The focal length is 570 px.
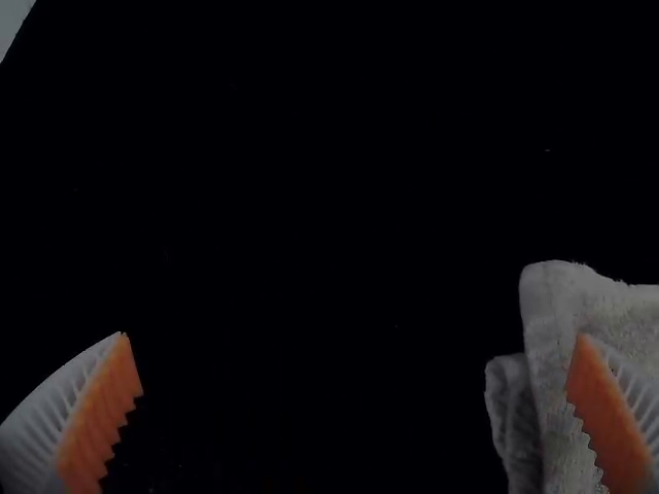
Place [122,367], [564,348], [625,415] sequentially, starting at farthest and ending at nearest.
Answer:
[564,348]
[122,367]
[625,415]

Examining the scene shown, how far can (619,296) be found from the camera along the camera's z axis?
197 mm

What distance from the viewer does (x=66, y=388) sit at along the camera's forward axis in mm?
98

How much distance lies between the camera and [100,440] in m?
0.10

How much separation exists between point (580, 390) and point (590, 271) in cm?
9.4

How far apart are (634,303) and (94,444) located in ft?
0.62

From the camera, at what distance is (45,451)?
8.2cm

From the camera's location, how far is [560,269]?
19.8 cm

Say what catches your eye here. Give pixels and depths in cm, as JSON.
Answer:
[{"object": "towel", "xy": [561, 310], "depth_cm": 18.2}]

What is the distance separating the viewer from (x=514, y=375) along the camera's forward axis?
16.7cm

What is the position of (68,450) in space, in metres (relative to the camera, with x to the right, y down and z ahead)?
(-0.053, 0.035, 0.085)

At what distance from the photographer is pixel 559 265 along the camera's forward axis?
199mm

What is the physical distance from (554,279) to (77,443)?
0.16m

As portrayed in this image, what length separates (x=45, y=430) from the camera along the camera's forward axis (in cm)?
8.6

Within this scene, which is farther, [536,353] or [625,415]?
[536,353]

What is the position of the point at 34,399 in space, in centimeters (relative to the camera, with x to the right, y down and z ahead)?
(-6.4, 2.8, 9.1)

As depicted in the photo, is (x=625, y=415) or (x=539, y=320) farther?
(x=539, y=320)
